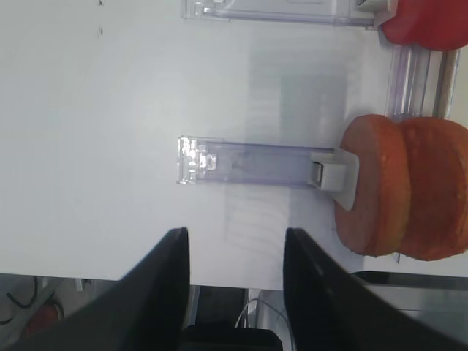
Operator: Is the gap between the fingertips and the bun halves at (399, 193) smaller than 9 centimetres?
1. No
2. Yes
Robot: 1.
